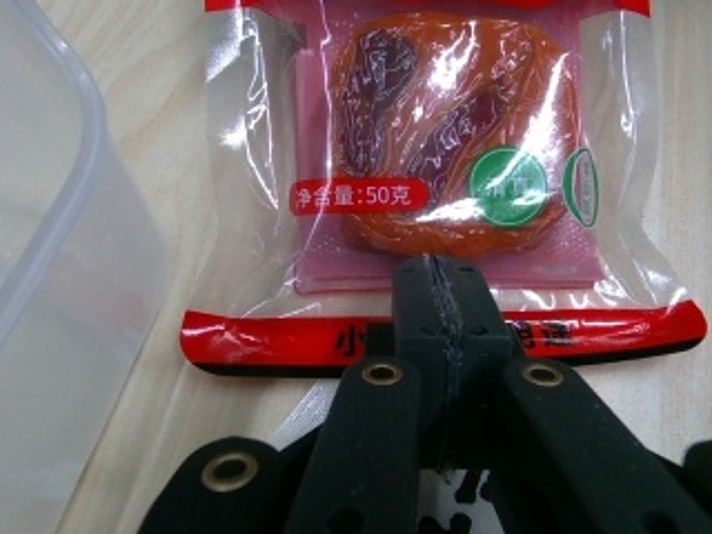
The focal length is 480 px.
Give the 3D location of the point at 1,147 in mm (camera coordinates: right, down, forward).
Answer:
(-99, -33, 140)

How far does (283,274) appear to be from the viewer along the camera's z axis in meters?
0.10

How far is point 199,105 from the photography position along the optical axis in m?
0.14

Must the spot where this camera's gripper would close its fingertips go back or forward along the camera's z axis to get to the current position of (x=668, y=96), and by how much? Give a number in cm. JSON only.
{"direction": "forward", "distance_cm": 2.9}

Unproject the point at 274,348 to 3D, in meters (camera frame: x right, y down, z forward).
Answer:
(-0.016, 0.016, 0.094)

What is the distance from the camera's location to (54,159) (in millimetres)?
138

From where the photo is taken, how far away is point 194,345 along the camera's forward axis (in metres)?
0.11

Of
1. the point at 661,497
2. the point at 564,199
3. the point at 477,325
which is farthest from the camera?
the point at 564,199

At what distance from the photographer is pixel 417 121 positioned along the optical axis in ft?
0.31

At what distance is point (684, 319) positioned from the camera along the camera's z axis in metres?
0.10

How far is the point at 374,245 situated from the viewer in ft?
0.31

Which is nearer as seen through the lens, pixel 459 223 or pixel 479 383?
pixel 479 383

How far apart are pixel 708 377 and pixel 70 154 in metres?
0.17

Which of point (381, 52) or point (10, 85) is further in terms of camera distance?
point (10, 85)

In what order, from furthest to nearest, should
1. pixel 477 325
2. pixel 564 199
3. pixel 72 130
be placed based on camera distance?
pixel 72 130 > pixel 564 199 > pixel 477 325

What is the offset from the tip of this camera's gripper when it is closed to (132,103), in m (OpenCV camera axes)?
(-0.084, -0.055, 0.034)

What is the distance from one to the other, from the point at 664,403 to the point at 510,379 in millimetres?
64

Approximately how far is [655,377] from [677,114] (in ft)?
0.27

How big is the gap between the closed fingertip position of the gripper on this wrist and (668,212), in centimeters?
7.0

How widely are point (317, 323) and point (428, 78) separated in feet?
0.18

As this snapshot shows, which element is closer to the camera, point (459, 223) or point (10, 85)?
point (459, 223)

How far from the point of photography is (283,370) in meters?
0.10

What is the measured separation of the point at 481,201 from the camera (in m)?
0.09

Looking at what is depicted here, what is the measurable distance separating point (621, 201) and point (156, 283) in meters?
0.12

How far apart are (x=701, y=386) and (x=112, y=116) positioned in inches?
6.71

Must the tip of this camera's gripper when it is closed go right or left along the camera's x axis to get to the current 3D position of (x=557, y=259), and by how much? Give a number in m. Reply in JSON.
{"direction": "right", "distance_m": 0.022}

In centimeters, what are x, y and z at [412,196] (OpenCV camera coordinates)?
(1.1, -1.4, 9.2)
